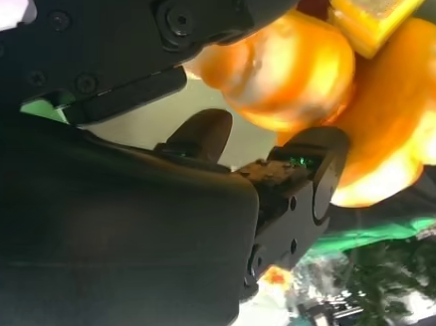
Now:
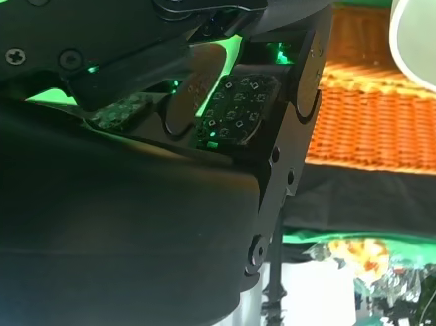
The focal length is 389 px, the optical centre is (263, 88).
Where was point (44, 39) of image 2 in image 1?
on the gripper
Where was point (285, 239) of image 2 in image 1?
hidden
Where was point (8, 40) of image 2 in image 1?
on the gripper
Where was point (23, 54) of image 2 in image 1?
on the gripper
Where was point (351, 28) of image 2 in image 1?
hidden
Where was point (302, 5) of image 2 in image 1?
moved
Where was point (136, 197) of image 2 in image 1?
on the gripper
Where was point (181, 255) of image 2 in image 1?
on the gripper
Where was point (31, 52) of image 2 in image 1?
on the gripper
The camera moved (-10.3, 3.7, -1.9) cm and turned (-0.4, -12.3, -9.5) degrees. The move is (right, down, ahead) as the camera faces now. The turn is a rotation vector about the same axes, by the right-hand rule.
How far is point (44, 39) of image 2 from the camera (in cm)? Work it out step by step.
Same point in image 1: it moves with the camera, so can't triangulate
Estimated depth ~ 6.6 cm
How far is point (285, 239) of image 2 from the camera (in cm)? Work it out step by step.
Same point in image 1: hidden, so can't triangulate
Estimated depth ~ 89.1 cm
